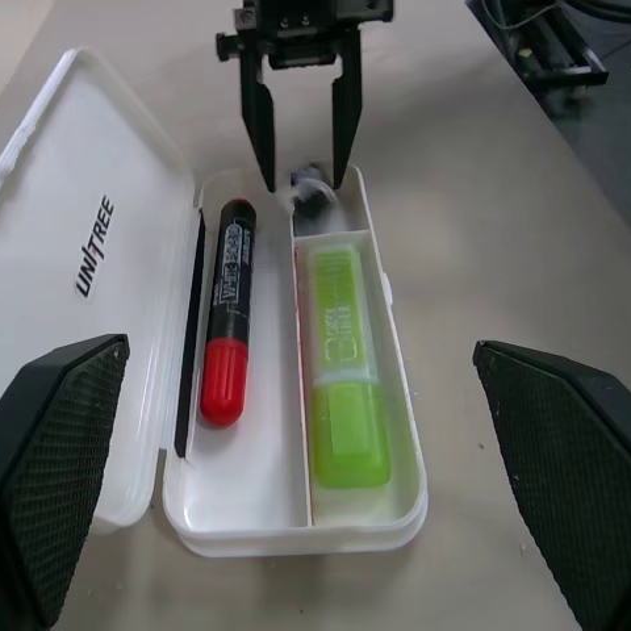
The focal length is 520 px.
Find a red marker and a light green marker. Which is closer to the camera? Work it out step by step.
Red marker: pixel (228, 341), depth ≈ 20.0 cm
Light green marker: pixel (350, 447), depth ≈ 17.0 cm
Compare the depths: 17.0 < 20.0
Answer: light green marker
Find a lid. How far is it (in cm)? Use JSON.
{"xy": [72, 246], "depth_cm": 17.5}
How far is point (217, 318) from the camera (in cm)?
20.7
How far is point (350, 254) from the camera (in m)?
0.23
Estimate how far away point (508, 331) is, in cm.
21.5
